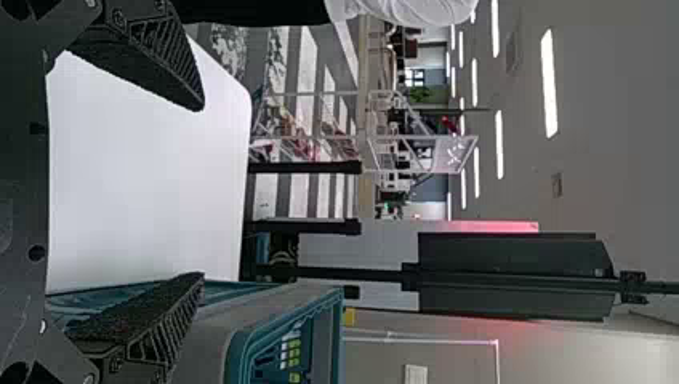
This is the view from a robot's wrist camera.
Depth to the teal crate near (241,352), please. 8.4 inches
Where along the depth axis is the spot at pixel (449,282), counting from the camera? 51.7 inches
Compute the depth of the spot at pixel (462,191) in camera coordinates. 232.7 inches
